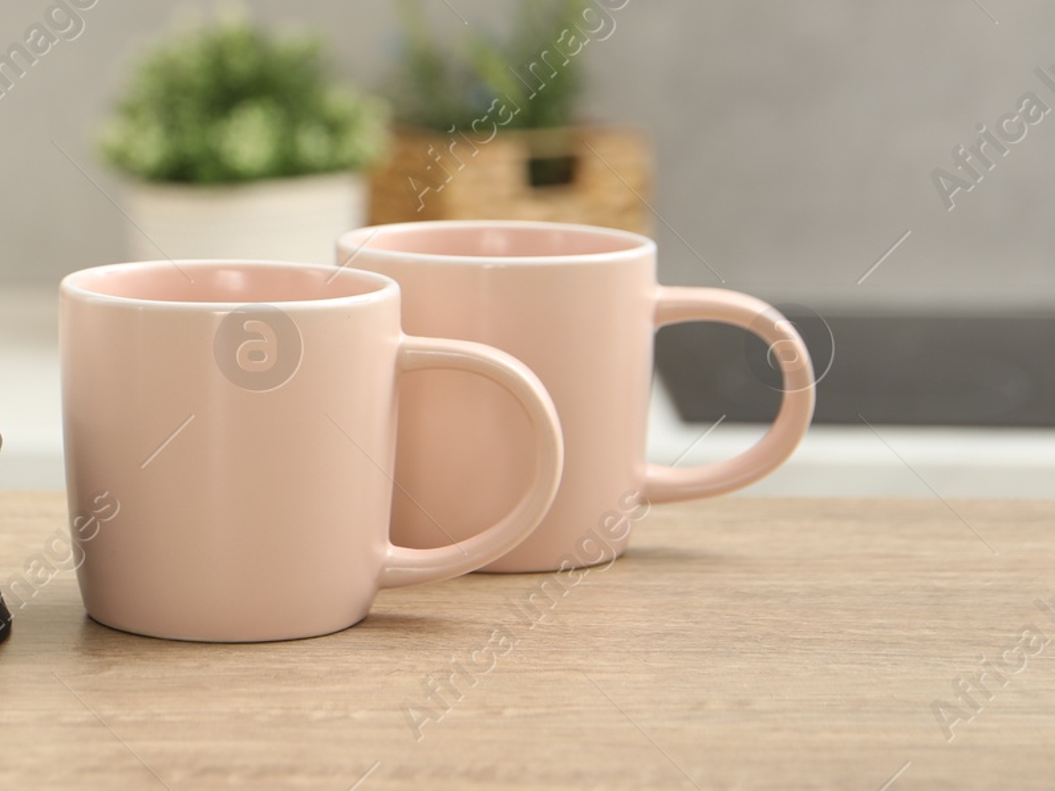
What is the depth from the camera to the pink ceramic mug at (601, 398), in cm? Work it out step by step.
Edges: (398, 395), (815, 395)
Actual size across the line of sight ≈ 10.6 cm
Apparent size = 815 − 398 = 417 px
Focal length ≈ 5510 px
Distance from the camera = focal length × actual size / apparent size = 5510 × 10.6 / 417 = 140.1 cm
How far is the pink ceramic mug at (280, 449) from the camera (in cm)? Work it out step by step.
Edges: (65, 449), (562, 449)
Actual size across the line of sight ≈ 12.1 cm
Apparent size = 562 − 65 = 497 px
Distance from the camera = focal length × actual size / apparent size = 5510 × 12.1 / 497 = 134.1 cm
